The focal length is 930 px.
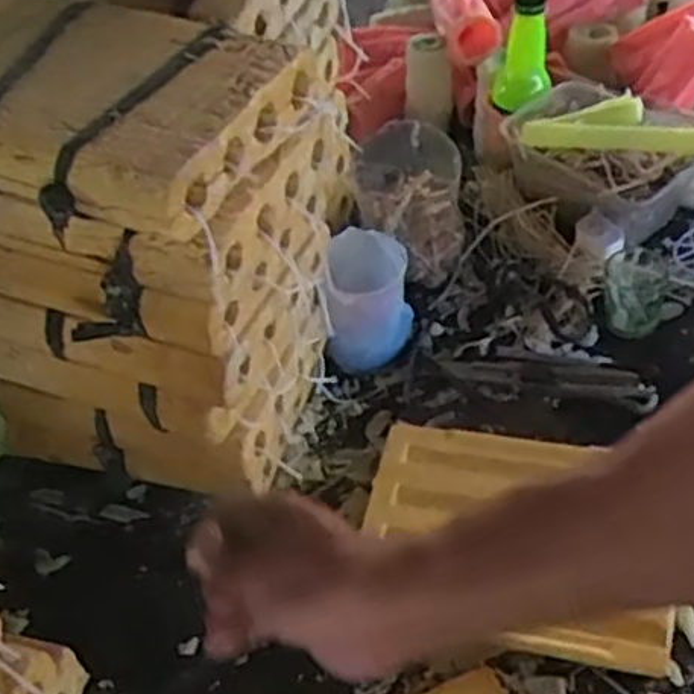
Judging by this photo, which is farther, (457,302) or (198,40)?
(457,302)

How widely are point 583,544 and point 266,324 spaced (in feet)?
0.96

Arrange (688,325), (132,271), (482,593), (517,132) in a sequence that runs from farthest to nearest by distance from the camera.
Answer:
(517,132) > (688,325) > (132,271) > (482,593)

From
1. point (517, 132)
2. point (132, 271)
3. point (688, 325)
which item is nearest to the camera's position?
point (132, 271)

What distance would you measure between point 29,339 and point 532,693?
41.7 cm

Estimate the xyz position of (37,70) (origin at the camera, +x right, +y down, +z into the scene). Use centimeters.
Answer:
(-18.5, -16.4, 57.1)

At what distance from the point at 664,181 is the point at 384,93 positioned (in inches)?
14.58

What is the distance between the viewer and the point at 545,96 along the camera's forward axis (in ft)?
3.01

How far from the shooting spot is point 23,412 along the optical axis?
729 mm

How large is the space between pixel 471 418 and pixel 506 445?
1.87 inches

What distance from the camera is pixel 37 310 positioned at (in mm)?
626

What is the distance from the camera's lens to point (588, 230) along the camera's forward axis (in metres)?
0.83

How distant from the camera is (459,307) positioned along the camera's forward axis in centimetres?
84.9

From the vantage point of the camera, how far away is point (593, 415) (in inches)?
28.82

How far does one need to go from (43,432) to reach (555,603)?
0.47m

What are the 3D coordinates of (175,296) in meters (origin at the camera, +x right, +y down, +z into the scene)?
(-0.101, -0.029, 0.553)

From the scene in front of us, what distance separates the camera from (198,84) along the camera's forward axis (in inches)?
21.55

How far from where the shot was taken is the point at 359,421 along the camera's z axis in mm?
778

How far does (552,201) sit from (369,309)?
223 millimetres

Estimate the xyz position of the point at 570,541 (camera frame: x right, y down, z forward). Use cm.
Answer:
(9.8, 8.6, 40.4)

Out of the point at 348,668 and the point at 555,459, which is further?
the point at 555,459

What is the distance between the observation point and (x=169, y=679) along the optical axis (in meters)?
0.63

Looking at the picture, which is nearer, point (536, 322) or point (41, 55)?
point (41, 55)
